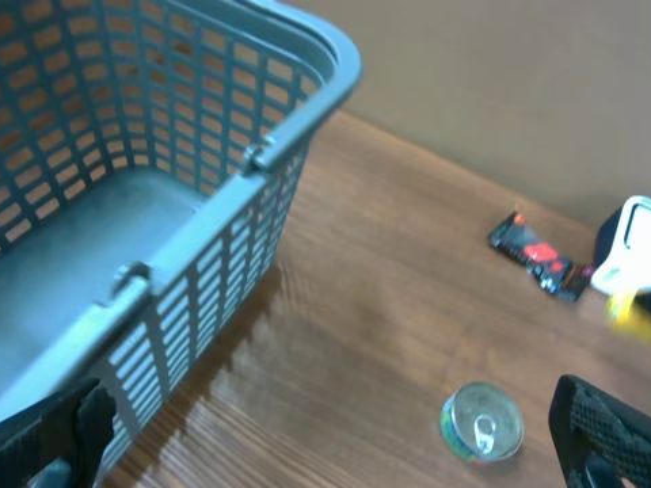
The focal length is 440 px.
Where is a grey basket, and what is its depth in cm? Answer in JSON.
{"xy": [109, 119], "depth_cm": 48.3}
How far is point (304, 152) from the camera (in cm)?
35.3
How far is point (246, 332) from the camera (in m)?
0.481
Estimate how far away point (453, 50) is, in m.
0.619
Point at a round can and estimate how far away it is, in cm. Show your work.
Position in the image: (480, 419)
Edges: (441, 422), (522, 422)
Apparent size = 522 - 441 = 81 px
Physical size: about 8.1 cm
Depth = focal length * physical size / apparent size = 440 * 8.1 / 81 = 44.0 cm
